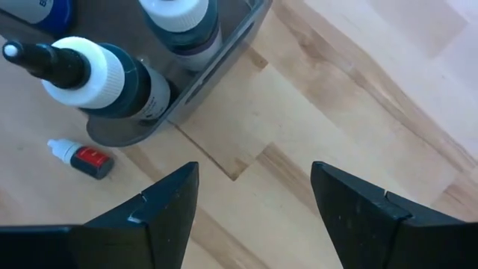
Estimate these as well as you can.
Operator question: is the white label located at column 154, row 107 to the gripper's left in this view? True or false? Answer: true
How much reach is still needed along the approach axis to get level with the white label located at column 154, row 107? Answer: 1.9 in
